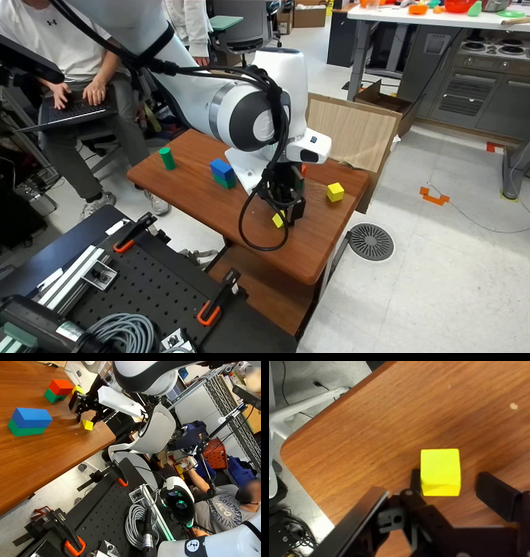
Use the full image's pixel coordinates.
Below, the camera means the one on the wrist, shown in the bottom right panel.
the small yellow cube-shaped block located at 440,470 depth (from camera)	5.8 in.
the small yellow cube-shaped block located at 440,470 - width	1.2 in.
